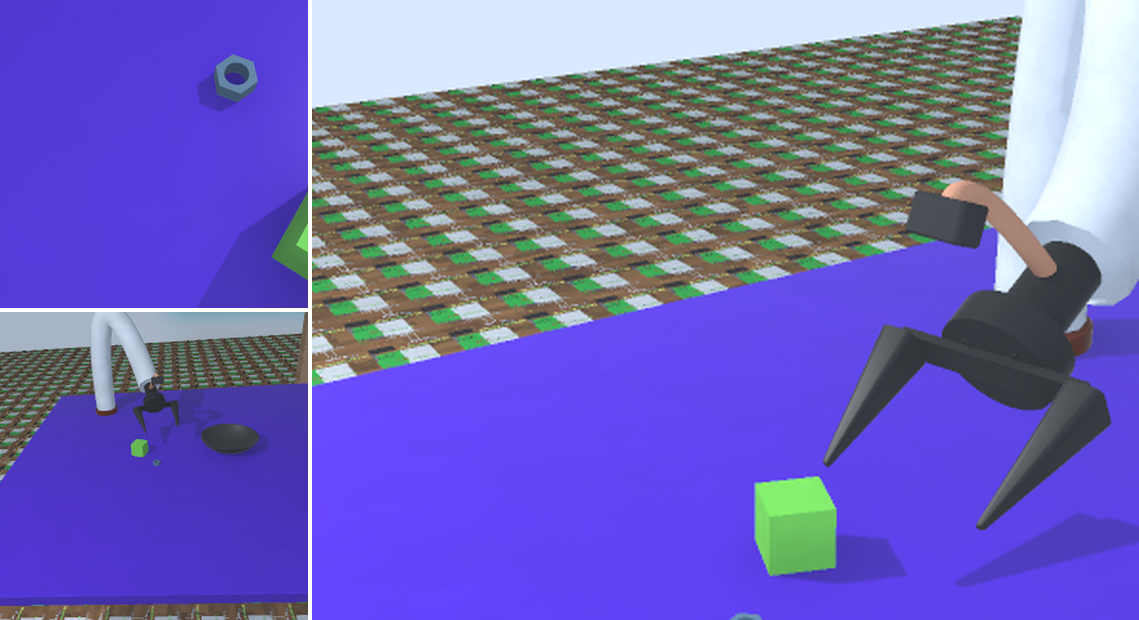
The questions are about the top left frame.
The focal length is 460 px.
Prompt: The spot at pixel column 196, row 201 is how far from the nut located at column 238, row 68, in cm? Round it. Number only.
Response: 7

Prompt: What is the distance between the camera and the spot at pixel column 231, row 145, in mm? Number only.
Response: 224

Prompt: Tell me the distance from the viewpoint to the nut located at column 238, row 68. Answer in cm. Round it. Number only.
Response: 23

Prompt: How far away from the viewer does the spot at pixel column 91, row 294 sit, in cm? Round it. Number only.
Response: 20

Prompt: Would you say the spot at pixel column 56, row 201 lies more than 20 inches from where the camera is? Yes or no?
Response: No.

